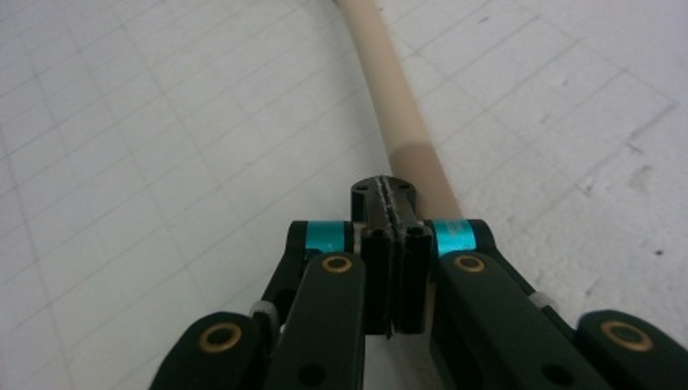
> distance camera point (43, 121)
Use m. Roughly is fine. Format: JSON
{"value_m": 0.16}
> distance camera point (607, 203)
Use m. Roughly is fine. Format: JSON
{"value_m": 0.11}
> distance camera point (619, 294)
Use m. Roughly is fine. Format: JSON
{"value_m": 0.10}
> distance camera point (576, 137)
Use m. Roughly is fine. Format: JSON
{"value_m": 0.12}
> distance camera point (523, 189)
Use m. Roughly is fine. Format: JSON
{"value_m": 0.11}
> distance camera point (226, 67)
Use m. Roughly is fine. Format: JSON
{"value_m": 0.16}
